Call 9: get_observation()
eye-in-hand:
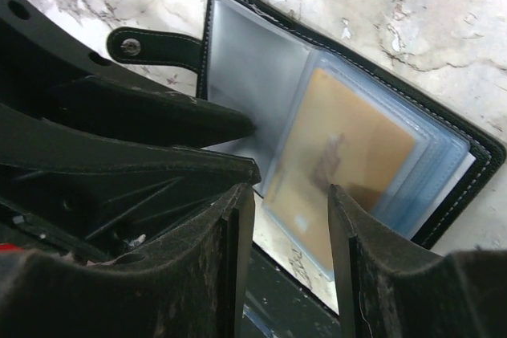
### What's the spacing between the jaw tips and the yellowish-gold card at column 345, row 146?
3cm

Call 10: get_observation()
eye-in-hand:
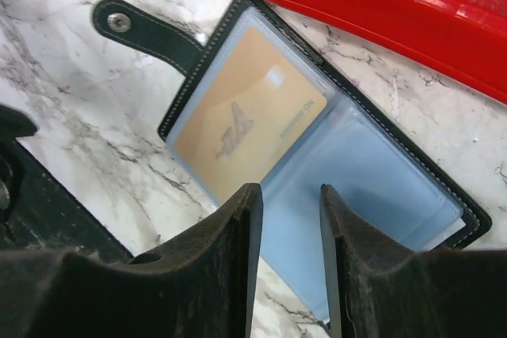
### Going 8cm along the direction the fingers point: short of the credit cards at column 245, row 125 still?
No

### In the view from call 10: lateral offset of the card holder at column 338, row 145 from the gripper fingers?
2cm right

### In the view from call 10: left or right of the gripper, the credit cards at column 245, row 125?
Left

